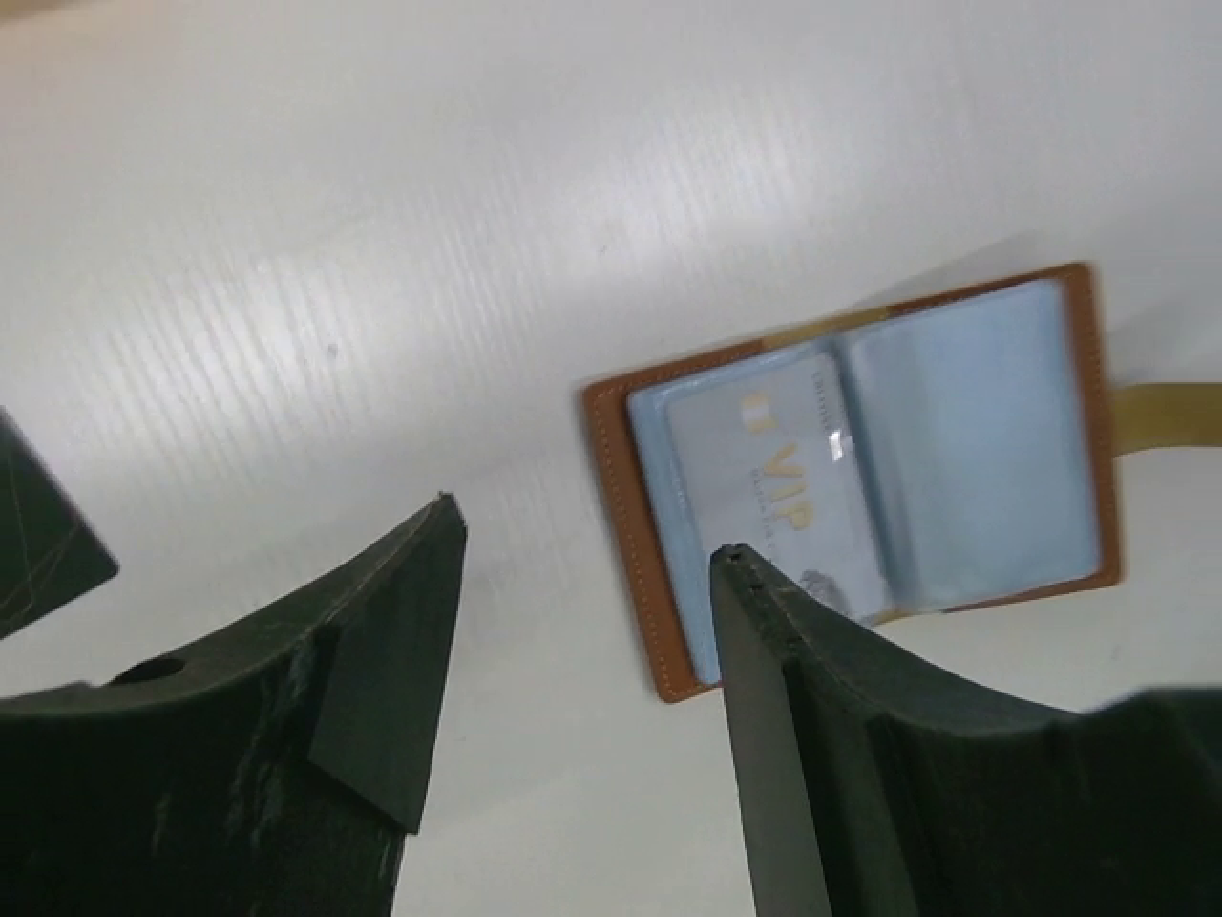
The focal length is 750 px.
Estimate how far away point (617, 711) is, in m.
0.238
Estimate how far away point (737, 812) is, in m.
0.253
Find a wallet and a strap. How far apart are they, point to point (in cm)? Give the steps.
Wallet: pixel (909, 453), depth ≈ 23.3 cm
Strap: pixel (1159, 415), depth ≈ 23.5 cm
Difference in the image plane ≈ 8.2 cm
Depth difference = 23.5 - 23.3 = 0.2 cm
Straight-line distance = √(difference in the image plane² + depth difference²) = √(8.2² + 0.2²) = 8.2 cm
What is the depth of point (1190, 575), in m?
0.280
